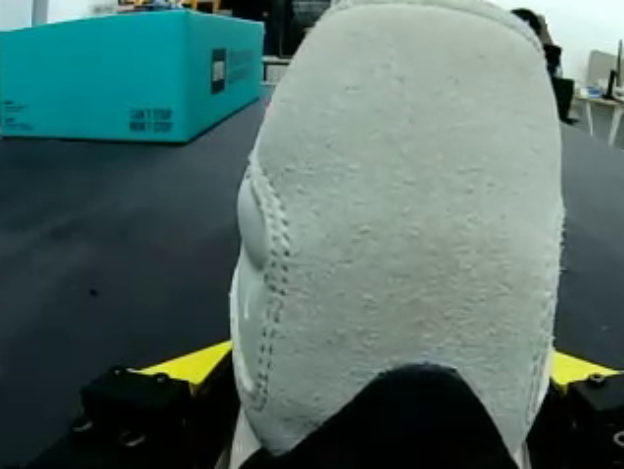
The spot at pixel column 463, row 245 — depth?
It's roughly 6.6 cm from the lens.

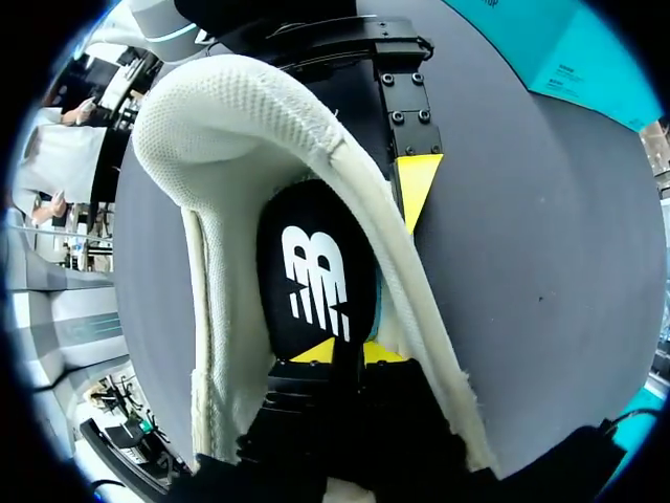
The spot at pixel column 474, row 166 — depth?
It's roughly 11.6 cm from the lens.

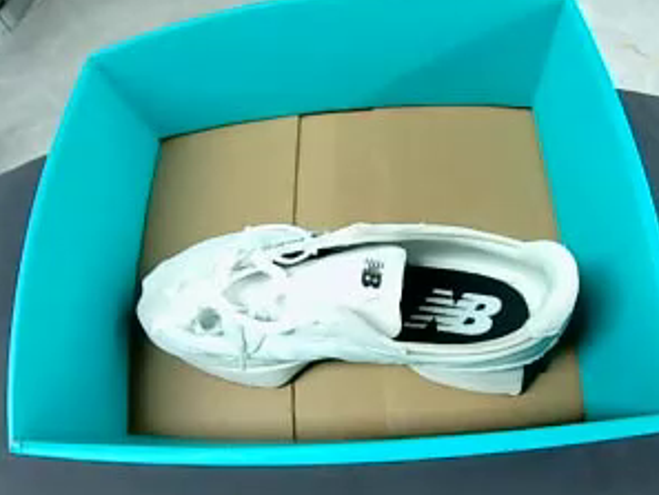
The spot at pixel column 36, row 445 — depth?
It's roughly 21.0 cm from the lens.

